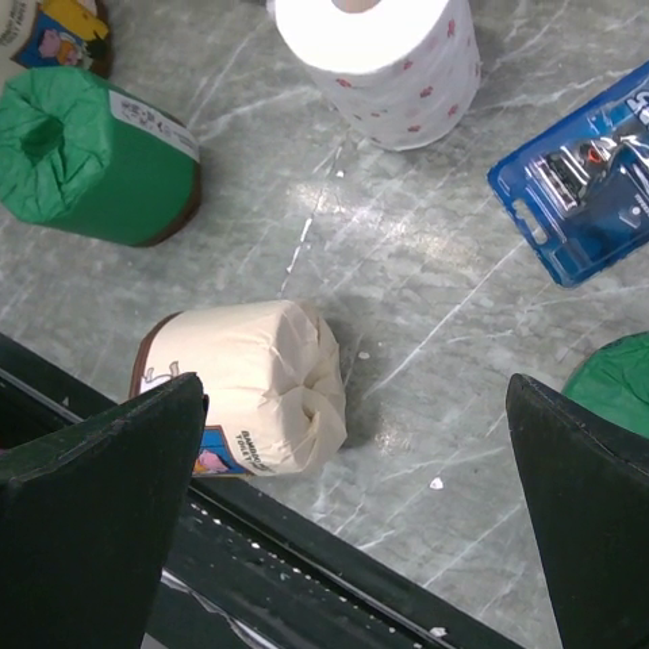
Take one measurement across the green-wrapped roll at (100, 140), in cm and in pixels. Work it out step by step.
True size ~ 10.9 cm
Opposite edges: (79, 234), (113, 87)
Size in pixels = sqrt((113 - 79)**2 + (234 - 87)**2) = 151 px
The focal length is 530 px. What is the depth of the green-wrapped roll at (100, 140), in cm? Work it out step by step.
Depth = focal length * true size / size in pixels = 530 * 10.9 / 151 = 38.3 cm
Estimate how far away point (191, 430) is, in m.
0.139
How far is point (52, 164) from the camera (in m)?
0.356
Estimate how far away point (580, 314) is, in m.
0.357
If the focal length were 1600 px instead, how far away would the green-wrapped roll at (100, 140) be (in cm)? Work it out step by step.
Depth = focal length * true size / size in pixels = 1600 * 10.9 / 151 = 115.5 cm
